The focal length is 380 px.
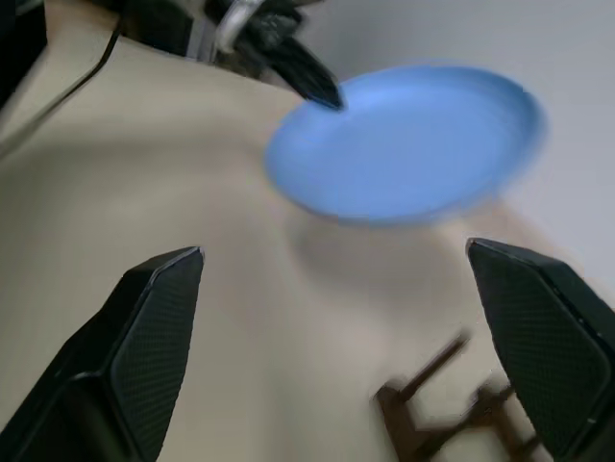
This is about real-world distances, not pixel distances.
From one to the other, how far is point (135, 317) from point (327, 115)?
1.086 feet

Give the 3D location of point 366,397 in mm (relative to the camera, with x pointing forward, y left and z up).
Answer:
(272, -47, -120)

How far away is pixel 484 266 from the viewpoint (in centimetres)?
9.4

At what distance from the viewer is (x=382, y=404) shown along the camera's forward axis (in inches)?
10.54

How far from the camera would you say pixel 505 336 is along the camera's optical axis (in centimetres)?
8.4

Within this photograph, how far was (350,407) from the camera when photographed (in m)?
0.262

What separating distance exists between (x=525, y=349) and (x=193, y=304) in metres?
0.075

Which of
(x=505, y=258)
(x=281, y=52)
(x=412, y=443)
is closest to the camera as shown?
(x=505, y=258)

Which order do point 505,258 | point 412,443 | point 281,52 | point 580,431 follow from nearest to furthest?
point 580,431, point 505,258, point 412,443, point 281,52

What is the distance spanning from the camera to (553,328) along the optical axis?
67 millimetres

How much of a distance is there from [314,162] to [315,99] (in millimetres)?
67

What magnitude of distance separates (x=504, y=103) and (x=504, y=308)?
25.6 cm

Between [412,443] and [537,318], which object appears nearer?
[537,318]

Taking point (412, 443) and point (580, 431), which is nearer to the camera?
point (580, 431)

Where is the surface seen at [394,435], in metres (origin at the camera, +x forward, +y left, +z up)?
(0.252, -0.062, -0.137)

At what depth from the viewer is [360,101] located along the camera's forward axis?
0.370m

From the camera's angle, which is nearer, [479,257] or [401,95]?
[479,257]

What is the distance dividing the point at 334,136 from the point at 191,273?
11.17 inches

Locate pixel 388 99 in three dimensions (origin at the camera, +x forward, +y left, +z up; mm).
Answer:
(361, -83, 125)

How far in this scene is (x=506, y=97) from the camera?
0.942ft

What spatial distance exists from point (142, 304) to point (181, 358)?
0.022 meters

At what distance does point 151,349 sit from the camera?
68mm

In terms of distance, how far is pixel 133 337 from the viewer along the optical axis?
6.2 centimetres
